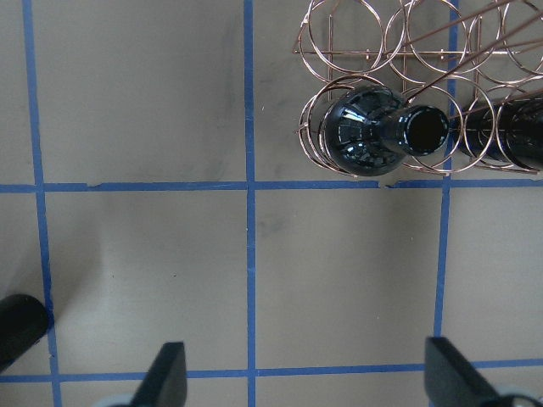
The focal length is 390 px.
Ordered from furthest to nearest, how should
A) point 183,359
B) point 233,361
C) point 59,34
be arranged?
point 233,361, point 59,34, point 183,359

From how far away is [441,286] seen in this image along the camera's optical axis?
49.4 cm

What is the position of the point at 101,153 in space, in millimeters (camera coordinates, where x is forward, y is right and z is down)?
(453, -202, -54)

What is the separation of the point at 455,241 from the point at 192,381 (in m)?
0.374

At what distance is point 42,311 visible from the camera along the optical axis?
46.5 centimetres

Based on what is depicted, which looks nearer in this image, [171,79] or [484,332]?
[171,79]

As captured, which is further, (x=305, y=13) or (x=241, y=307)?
(x=241, y=307)

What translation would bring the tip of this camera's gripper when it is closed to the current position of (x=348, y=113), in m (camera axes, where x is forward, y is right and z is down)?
(0.135, 0.043, -0.126)

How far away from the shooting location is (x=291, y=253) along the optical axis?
1.572 ft

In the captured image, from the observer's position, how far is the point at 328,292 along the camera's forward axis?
48.8cm

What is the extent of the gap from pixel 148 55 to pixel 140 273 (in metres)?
0.254

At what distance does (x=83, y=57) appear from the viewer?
437 mm

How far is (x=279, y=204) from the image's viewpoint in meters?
0.470

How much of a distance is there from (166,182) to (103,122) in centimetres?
9.8

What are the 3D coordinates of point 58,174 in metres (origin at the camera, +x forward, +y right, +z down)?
(0.454, -0.253, -0.031)

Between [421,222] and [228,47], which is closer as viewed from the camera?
[228,47]

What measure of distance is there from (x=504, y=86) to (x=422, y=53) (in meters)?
0.096

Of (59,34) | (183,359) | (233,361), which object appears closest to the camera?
(183,359)

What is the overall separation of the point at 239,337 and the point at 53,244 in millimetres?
251

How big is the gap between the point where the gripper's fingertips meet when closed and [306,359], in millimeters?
368

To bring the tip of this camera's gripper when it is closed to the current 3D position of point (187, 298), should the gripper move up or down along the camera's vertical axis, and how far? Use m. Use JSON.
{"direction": "down", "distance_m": 0.060}

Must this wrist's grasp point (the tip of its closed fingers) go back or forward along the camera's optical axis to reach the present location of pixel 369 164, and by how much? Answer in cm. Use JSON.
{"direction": "forward", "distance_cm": 14.1}

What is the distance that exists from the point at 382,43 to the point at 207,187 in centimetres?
24.9

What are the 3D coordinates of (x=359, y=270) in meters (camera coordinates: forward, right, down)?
(0.486, 0.102, 0.087)

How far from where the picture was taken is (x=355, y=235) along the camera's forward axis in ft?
1.573

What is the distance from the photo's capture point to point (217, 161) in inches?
18.12

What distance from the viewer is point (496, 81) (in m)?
0.415
